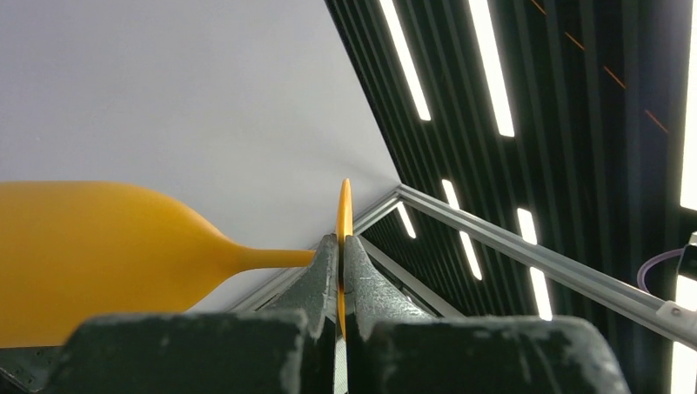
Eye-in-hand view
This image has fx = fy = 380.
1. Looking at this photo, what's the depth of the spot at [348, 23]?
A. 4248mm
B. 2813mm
B.
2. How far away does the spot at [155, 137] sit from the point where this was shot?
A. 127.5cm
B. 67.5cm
B.
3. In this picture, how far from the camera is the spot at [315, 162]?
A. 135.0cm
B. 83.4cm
B.
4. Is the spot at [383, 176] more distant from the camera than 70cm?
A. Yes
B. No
A.
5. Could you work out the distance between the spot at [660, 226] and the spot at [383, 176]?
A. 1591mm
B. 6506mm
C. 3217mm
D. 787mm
A.
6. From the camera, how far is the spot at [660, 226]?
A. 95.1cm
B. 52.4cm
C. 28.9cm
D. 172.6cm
D.
